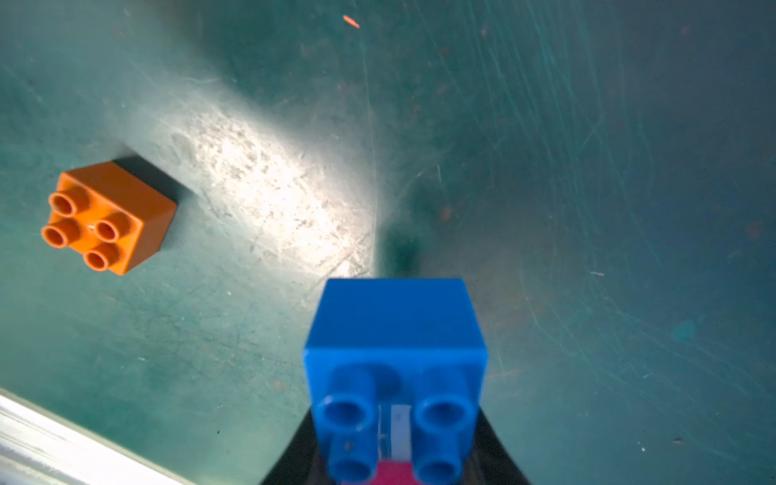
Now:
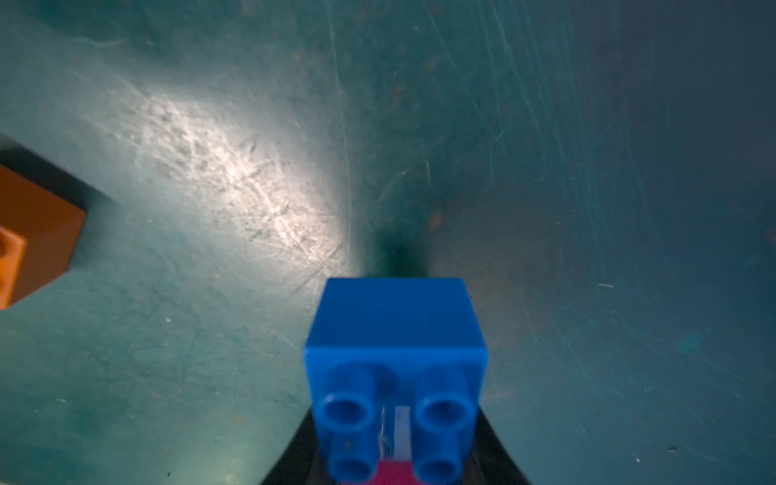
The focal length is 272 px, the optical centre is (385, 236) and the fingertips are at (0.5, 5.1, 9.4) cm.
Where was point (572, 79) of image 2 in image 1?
[556, 98]
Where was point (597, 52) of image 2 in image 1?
[576, 76]
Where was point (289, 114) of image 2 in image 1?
[331, 130]
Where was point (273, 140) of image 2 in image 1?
[318, 150]
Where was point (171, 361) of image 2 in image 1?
[228, 329]
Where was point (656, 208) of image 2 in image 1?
[638, 204]
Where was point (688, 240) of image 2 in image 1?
[672, 234]
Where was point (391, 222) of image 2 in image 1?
[409, 215]
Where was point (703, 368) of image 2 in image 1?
[699, 357]
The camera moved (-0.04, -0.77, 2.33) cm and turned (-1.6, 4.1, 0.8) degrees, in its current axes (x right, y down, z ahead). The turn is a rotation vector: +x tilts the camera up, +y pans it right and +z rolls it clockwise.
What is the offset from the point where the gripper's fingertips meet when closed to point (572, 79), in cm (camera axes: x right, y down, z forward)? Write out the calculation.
Same point in image 1: (556, 98)
Lens distortion: small
Corrected for the turn = (556, 98) rotated by (1.6, -4.1, -0.8) degrees = (530, 92)
Parallax in x = 530 - 572 = -42 px
Pixels from centre = 530 - 385 = 145 px
Depth = (focal length · move right - pixels from centre · move ahead) / parallax = (272 · (-0.04) - 145 · 2.33) / (-42) = (-10.88 - 337.85) / (-42) = -348.73 / (-42) = 8.3 cm
Right of the camera ≈ 5.7 cm
Down from the camera ≈ -4.5 cm
From the fingertips = (right, down, depth) - fingertips = (5.7, -4.5, 8.3) - (0.5, 5.1, 9.4) = (5.2, -9.6, -1.1) cm
Between the fingers? no
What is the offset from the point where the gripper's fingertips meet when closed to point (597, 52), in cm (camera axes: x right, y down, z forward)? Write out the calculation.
Same point in image 1: (576, 76)
Lens distortion: small
Corrected for the turn = (576, 76) rotated by (1.6, -4.1, -0.8) degrees = (549, 71)
Parallax in x = 549 - 597 = -48 px
Pixels from centre = 549 - 385 = 164 px
Depth = (focal length · move right - pixels from centre · move ahead) / parallax = (272 · (-0.04) - 164 · 2.33) / (-48) = (-10.88 - 382.12) / (-48) = -393 / (-48) = 8.2 cm
Right of the camera ≈ 6.4 cm
Down from the camera ≈ -5.2 cm
From the fingertips = (right, down, depth) - fingertips = (6.4, -5.2, 8.2) - (0.5, 5.1, 9.4) = (5.9, -10.3, -1.2) cm
Between the fingers? no
